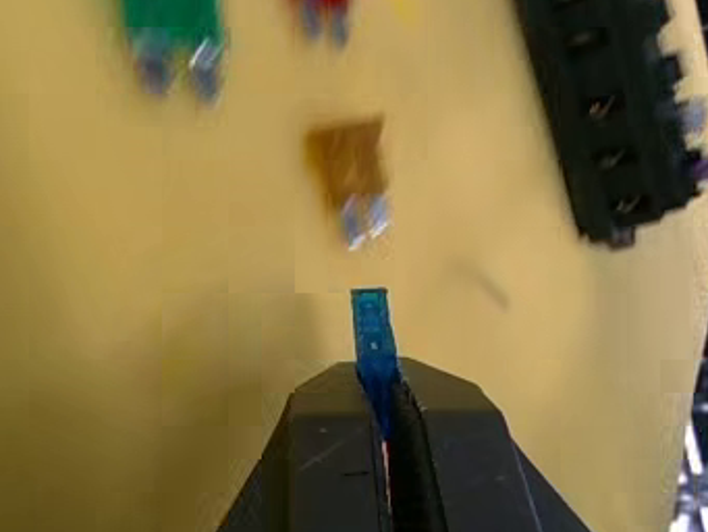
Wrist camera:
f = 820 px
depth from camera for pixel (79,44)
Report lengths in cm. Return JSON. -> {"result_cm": 9.4}
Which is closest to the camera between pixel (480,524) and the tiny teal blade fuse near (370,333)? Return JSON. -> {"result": "pixel (480,524)"}
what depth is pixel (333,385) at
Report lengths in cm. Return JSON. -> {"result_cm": 9.5}
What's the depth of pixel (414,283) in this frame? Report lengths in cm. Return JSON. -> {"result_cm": 15.2}
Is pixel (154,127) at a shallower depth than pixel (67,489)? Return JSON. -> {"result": false}
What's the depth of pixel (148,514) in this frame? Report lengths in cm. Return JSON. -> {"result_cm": 8.6}
